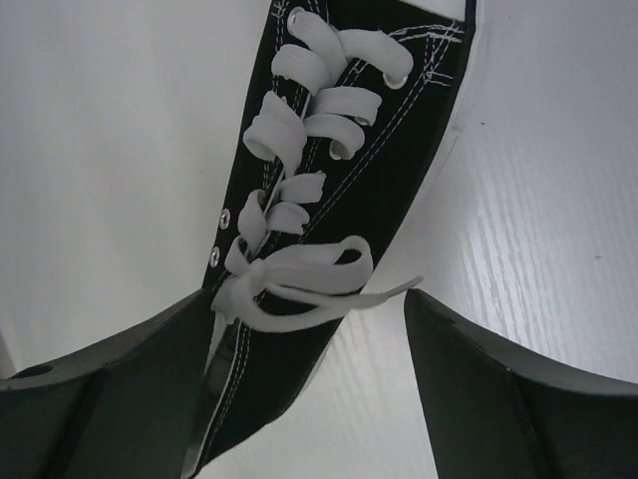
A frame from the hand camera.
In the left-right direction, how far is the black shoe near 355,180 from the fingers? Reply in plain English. Roughly 1.7 cm to the right for the black shoe near 355,180.
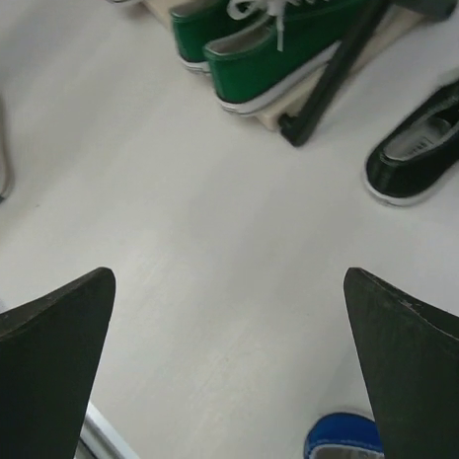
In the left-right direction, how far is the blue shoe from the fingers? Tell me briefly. Roughly 7.4 cm to the right for the blue shoe.
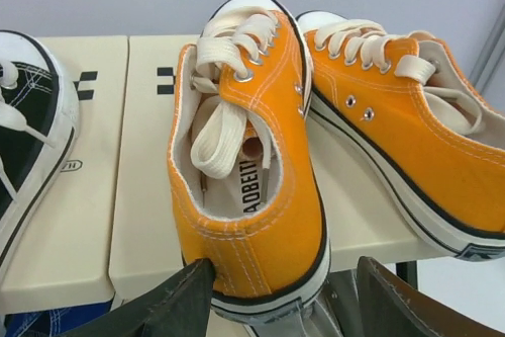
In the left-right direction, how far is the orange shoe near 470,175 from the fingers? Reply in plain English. Roughly 8.7 cm to the right for the orange shoe near 470,175.
